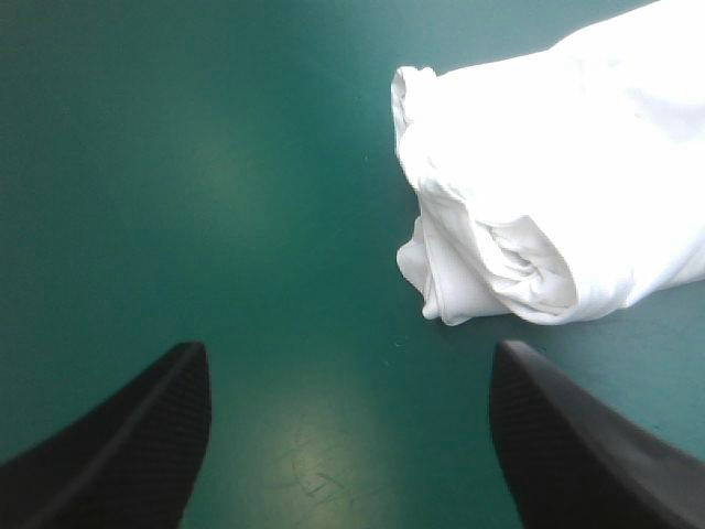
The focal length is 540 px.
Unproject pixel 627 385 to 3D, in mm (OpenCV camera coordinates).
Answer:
(155, 82, 305)

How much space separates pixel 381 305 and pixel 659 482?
29.0 centimetres

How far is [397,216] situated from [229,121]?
0.155 meters

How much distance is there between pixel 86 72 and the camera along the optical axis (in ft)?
1.555

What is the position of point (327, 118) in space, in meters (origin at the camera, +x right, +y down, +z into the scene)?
(-0.015, -0.086, 0.393)

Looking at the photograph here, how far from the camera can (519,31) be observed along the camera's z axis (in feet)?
1.176

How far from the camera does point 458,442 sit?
0.329 meters

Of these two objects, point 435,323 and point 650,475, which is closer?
point 650,475

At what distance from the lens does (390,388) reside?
13.64 inches

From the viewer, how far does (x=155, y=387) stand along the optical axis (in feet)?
0.309

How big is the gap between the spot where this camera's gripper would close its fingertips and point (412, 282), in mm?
227

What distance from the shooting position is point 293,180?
393 millimetres

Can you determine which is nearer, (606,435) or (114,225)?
(606,435)

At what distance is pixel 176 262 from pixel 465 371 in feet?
0.737

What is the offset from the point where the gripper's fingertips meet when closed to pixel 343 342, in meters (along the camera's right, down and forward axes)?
(-0.005, 0.038, 0.241)

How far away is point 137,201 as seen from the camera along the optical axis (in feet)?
1.423

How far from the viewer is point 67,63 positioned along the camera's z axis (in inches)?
19.01

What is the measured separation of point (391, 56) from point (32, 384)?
14.75 inches

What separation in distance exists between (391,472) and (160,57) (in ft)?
1.188

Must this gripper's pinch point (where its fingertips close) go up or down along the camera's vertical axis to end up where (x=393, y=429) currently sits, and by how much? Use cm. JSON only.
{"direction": "down", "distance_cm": 8.9}

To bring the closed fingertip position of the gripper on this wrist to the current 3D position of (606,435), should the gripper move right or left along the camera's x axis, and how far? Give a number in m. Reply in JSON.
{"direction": "right", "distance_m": 0.036}

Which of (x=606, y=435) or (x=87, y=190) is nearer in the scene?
(x=606, y=435)

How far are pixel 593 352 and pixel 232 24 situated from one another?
0.350 m

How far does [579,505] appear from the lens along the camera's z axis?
0.079 metres

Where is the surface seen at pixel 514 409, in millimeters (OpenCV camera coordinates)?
(32, 33, 104)
